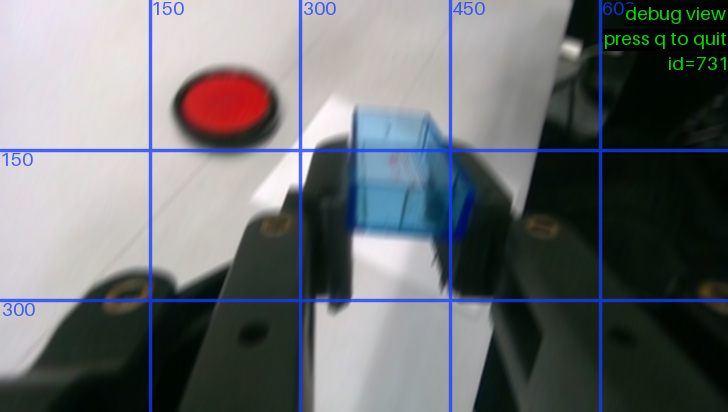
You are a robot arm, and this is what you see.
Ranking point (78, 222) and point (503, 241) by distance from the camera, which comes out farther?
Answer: Point (78, 222).
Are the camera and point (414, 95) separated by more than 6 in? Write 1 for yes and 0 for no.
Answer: 1
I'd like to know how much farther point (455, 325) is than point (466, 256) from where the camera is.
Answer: 4.5 in.
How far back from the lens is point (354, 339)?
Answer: 7.6 in.
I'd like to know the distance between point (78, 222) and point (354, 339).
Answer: 6.6 in.
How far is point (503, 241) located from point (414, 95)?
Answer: 9.1 in.
